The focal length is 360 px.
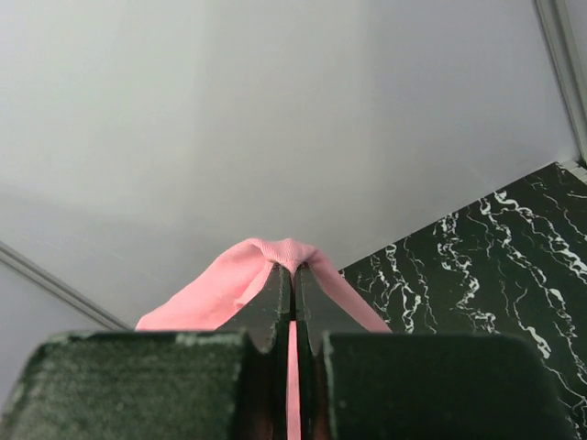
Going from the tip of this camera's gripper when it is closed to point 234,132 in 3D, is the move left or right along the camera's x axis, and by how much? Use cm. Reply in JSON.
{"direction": "left", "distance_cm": 11.8}

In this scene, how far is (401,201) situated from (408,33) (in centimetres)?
33.1

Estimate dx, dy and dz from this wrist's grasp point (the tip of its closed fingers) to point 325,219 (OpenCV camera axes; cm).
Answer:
(6.4, -2.9, 66.0)

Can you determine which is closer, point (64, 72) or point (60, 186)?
point (64, 72)

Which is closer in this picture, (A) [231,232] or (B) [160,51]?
(B) [160,51]

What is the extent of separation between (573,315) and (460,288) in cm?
17.4

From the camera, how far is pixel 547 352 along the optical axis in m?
0.499

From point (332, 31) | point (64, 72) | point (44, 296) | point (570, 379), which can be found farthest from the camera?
point (44, 296)

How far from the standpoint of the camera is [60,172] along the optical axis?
2.426 ft

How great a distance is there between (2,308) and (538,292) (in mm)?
1089

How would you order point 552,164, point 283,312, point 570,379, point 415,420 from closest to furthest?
point 415,420 < point 283,312 < point 570,379 < point 552,164

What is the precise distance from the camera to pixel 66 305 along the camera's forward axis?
3.068ft

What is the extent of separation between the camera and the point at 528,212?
675mm

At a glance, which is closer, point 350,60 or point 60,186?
point 350,60

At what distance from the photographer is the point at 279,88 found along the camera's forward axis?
636 millimetres

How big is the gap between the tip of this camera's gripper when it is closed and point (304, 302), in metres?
0.050

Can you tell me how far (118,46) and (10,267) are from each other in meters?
0.628

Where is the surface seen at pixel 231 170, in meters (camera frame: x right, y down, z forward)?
(-0.134, -0.110, 0.734)

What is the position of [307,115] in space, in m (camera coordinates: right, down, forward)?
(0.019, -0.201, 0.667)

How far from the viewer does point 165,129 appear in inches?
26.86

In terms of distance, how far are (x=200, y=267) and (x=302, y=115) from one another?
463mm

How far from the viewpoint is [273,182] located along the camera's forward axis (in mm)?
752

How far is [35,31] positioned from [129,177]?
0.284 m

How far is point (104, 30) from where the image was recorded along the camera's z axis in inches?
22.89

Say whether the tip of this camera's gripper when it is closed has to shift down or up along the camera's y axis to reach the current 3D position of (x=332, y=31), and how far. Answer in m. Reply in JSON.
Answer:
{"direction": "up", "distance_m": 0.333}

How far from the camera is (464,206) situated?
78.7 centimetres

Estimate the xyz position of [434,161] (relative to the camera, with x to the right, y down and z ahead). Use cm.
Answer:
(27.6, -12.6, 72.2)
